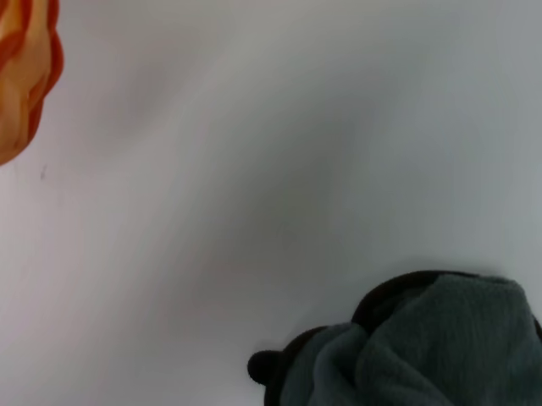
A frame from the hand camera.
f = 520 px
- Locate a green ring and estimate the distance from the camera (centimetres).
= Not visible
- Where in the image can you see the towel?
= 423,347
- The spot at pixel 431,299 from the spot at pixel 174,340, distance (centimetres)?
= 12.7
